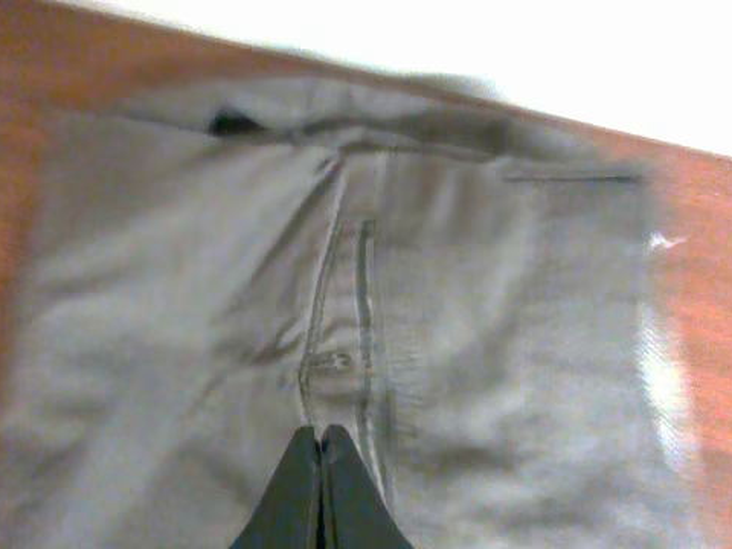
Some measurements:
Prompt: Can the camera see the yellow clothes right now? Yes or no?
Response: no

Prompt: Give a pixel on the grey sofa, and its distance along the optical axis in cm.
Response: The camera can't see the grey sofa from here.

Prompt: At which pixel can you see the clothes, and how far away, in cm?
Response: (x=189, y=307), 23.4 cm

